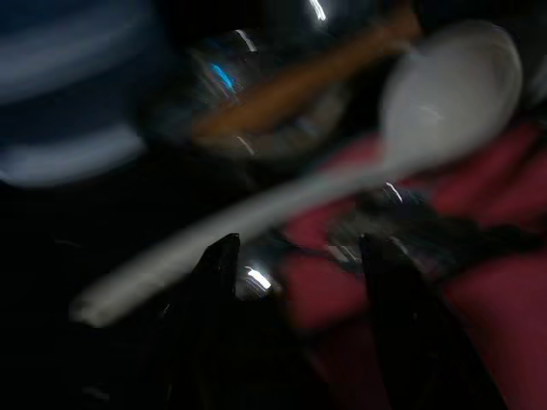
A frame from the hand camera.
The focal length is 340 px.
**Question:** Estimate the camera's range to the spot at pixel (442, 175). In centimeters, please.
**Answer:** 19.9 centimeters or so.

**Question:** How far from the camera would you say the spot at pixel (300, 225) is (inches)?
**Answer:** About 7.3 inches from the camera.

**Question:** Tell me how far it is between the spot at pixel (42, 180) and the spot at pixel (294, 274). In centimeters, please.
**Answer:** About 30.6 centimeters.

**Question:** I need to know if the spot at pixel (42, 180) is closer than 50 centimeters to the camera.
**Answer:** Yes.

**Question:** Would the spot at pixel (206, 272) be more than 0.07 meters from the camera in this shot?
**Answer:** Yes.

